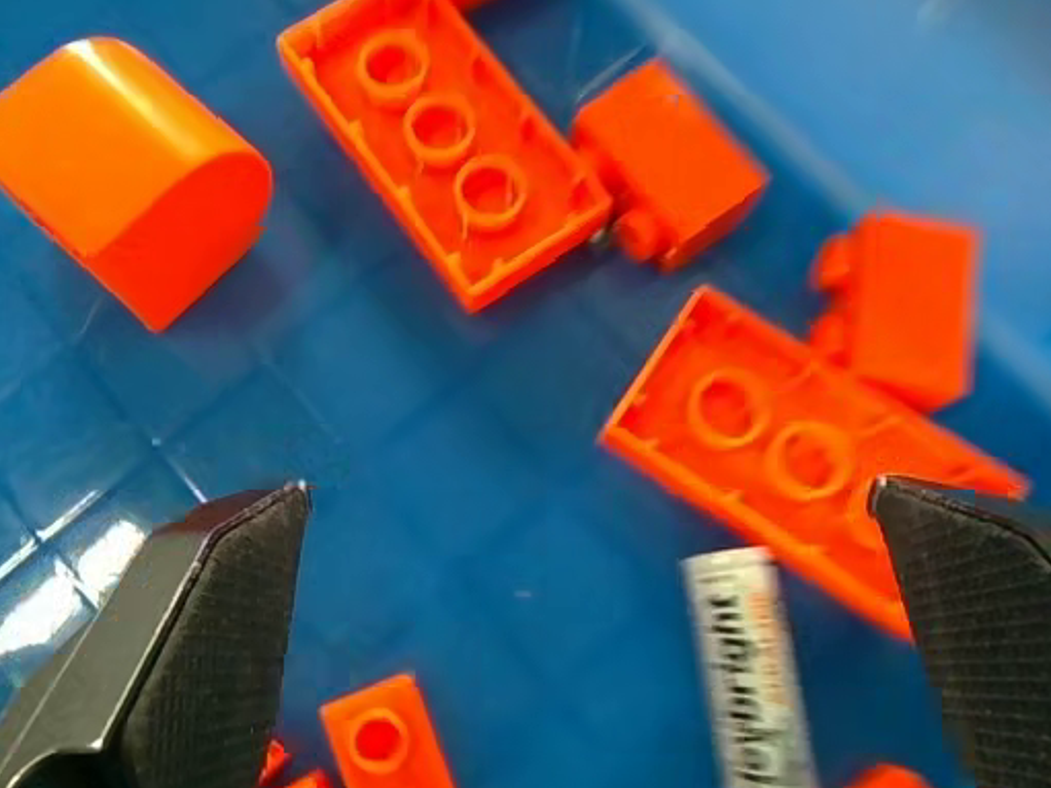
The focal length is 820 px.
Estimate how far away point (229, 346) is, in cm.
14.7
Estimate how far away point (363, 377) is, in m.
0.145
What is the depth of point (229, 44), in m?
0.160
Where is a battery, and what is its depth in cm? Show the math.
Pixel: (755, 729)
Edges: (711, 714), (800, 698)
Size in pixels = sqrt((800 - 711)**2 + (714 - 698)**2) = 90 px
True size ~ 1.3 cm
Depth = focal length * true size / size in pixels = 820 * 1.3 / 90 = 11.8 cm
